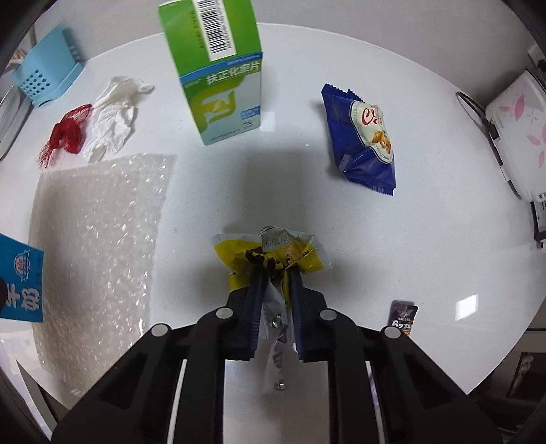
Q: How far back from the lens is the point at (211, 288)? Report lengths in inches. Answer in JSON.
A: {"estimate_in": 5.1}
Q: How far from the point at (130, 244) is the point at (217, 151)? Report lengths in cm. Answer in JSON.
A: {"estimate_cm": 9.7}
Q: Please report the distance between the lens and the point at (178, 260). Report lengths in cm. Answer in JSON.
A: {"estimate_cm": 13.0}
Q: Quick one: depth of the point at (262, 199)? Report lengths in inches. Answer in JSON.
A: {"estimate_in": 5.7}
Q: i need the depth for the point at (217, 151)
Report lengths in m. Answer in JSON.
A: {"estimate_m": 0.150}
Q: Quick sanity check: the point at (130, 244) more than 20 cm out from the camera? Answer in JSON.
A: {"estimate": false}
